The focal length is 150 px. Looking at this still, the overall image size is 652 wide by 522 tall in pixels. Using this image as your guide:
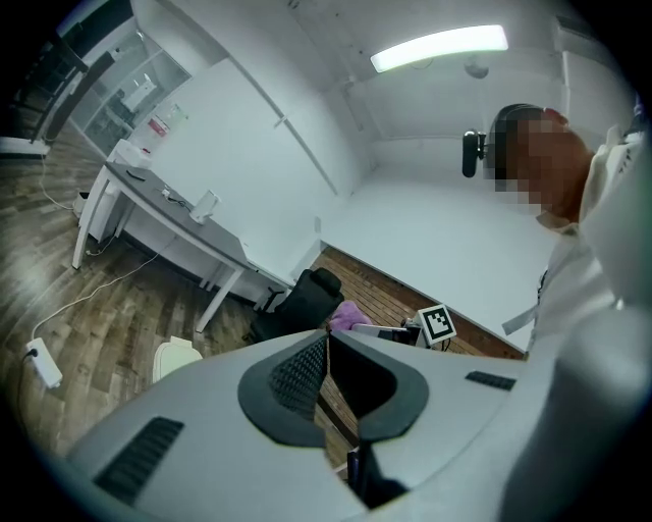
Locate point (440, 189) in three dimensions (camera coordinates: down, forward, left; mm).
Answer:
(-774, 1495, -1350)

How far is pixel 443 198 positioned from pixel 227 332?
2.66 meters

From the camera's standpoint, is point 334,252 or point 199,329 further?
point 334,252

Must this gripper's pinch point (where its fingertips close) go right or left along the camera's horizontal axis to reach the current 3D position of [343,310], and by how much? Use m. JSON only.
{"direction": "right", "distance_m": 0.030}

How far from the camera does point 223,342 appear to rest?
1128 millimetres

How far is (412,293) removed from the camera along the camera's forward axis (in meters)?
1.30

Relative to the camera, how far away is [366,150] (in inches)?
85.66

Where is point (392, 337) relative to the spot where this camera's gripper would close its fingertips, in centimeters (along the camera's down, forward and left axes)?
(9.4, 13.4, -11.2)

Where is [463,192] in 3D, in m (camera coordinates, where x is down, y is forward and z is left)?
(-0.693, 1.306, -1.514)

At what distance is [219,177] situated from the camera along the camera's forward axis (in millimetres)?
1284

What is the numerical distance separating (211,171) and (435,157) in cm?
259.8

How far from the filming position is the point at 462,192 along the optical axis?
4.314ft

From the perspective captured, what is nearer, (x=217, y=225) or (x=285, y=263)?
(x=217, y=225)

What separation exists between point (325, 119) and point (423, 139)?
1.27m

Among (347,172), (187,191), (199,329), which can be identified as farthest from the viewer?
(347,172)

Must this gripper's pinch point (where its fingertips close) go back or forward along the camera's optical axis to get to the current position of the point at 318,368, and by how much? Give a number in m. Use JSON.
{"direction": "back", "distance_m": 0.019}

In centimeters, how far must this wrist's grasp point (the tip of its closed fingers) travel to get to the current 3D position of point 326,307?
144.5

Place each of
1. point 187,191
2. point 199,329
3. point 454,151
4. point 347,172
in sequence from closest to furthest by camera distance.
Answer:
point 199,329 < point 187,191 < point 454,151 < point 347,172

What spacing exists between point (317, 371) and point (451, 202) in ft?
6.41

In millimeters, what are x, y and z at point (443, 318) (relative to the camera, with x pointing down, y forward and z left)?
(118, 235, -218)

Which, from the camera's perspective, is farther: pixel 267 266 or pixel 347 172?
pixel 347 172

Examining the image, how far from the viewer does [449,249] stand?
3.827ft

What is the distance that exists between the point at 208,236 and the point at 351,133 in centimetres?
228.2

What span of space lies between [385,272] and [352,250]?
0.50 metres

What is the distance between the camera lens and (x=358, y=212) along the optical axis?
2.07 m

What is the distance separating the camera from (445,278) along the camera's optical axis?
3.549ft

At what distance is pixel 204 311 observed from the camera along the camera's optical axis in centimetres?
125.3
